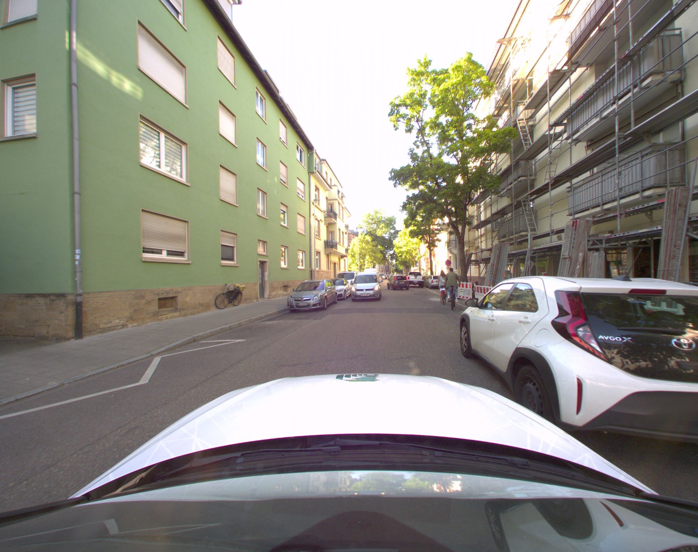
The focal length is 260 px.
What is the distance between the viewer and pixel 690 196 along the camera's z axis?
5.65 m

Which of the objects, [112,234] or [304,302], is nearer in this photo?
[112,234]

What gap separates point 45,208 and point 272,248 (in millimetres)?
10746

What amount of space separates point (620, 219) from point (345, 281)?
45.5 feet

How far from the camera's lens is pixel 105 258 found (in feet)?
23.5

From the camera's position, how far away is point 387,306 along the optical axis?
41.5 ft

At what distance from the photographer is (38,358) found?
206 inches

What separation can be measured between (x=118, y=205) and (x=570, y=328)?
10.4 m

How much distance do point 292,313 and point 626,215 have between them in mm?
12188

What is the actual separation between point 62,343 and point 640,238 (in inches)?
580

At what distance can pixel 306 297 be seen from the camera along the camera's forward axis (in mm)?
11639

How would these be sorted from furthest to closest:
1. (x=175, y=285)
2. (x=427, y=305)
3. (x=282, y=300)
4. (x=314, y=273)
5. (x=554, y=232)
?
(x=314, y=273)
(x=282, y=300)
(x=427, y=305)
(x=554, y=232)
(x=175, y=285)

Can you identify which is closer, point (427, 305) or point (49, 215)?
point (49, 215)

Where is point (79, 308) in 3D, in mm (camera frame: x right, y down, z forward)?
(-6857, 834, 6513)

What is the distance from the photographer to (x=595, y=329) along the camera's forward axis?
7.13 ft

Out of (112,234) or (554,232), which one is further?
(554,232)

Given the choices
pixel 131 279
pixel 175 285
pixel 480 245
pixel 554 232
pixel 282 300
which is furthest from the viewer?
pixel 480 245

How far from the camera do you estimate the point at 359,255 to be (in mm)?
60202

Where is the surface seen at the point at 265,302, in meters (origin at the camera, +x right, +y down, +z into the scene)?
(-4.92, 1.55, 14.56)

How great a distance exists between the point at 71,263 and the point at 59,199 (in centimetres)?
160

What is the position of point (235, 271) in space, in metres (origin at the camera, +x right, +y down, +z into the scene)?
(-5.88, -0.13, 12.96)

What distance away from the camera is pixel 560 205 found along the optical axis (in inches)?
447

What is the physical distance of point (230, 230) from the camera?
497 inches
